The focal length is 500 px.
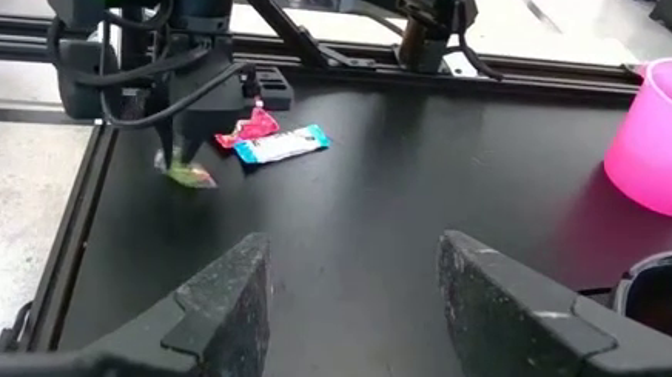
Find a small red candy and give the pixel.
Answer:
(241, 133)

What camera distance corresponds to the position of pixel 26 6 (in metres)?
2.088

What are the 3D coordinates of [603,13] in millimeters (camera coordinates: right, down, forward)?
(1632, -1077, 3128)

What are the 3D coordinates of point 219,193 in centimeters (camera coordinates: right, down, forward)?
(-10.8, 0.4, 45.8)

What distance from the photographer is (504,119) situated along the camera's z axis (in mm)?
628

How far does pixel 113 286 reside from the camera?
0.371m

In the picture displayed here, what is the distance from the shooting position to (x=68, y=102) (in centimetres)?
34.6

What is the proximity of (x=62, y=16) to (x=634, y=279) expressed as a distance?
1.229 feet

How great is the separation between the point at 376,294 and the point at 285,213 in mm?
110

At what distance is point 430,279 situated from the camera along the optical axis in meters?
0.431

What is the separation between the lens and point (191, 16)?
35.1 centimetres

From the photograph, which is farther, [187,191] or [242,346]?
[187,191]

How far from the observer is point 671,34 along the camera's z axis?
3.069 m

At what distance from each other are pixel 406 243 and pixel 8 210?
0.353 meters

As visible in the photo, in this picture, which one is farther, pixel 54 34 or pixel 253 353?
pixel 54 34

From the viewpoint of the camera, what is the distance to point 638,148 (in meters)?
0.536

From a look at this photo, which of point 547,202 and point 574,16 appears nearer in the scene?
point 547,202

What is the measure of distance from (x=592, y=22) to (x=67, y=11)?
3.300 m
